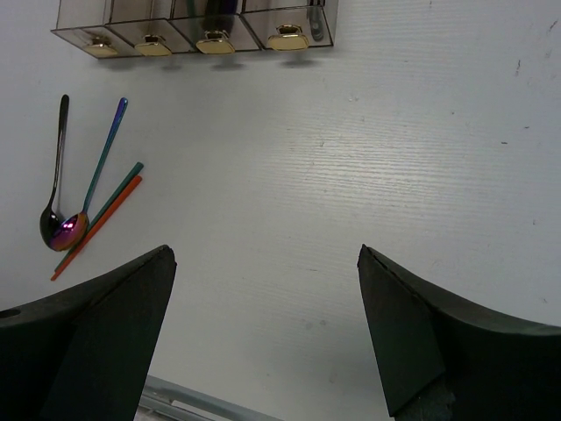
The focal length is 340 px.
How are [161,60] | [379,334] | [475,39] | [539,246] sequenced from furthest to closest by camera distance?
[161,60], [475,39], [539,246], [379,334]

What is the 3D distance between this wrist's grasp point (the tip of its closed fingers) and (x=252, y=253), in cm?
22.2

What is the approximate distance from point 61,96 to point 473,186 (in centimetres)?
52.1

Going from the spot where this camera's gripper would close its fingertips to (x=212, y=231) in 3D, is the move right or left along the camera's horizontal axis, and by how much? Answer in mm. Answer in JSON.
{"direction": "left", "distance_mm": 70}

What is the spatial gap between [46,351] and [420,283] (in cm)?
9.5

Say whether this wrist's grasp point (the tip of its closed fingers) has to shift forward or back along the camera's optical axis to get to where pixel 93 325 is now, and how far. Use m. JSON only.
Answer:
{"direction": "back", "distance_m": 0.065}

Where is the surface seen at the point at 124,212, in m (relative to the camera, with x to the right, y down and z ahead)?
(-0.193, -0.004, 0.423)

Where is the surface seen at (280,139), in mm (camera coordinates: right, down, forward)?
(0, -82, 367)

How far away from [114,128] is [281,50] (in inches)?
9.13

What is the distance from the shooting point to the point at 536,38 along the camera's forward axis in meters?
0.301

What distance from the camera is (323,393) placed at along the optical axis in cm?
33.6

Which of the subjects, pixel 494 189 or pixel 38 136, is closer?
pixel 494 189

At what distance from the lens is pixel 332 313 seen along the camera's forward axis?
33.8 centimetres

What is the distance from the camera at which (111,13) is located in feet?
1.206

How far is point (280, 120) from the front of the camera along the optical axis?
368mm

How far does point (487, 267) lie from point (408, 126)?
14.7 cm

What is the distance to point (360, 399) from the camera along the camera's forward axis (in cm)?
32.5

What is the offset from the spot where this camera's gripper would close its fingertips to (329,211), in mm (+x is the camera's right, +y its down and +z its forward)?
(55, -21, 197)

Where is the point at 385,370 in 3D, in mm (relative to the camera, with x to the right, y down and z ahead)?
(35, 52, 114)

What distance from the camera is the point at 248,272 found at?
36.8 centimetres

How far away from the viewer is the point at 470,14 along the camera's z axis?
1.044 feet

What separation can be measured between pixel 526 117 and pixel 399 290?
29.0 centimetres

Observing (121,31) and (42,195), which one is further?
(42,195)

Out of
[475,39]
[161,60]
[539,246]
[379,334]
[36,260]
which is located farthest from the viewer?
[36,260]

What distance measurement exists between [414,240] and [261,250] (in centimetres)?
15.2

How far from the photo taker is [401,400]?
3.90 inches

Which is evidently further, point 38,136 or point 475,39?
point 38,136
